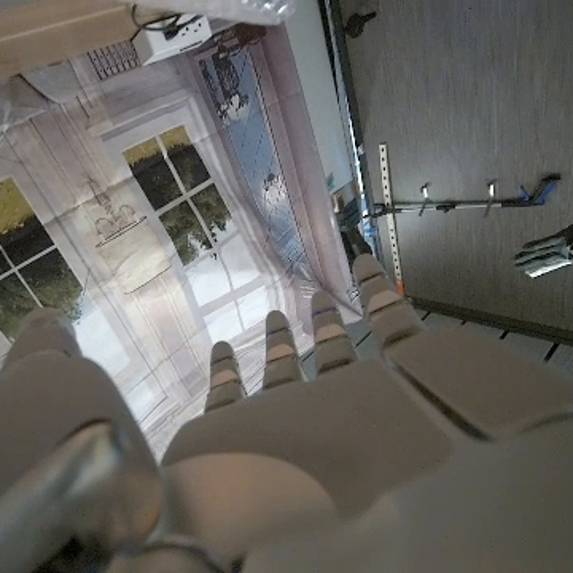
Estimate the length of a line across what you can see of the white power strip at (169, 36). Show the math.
Actual size ≈ 14.7 cm
Edge pixels: (136, 48), (208, 24)
Size in pixels = sqrt((208 - 136)^2 + (48 - 24)^2) = 76 px
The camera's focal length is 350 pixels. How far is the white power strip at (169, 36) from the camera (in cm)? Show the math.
Distance = focal length * actual size / size in pixels = 350 * 14.7 / 76 = 67.7 cm
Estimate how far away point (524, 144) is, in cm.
137.6
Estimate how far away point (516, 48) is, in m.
1.266
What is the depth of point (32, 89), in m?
0.615
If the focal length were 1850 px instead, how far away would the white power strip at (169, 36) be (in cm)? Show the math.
Distance = focal length * actual size / size in pixels = 1850 * 14.7 / 76 = 357.8 cm
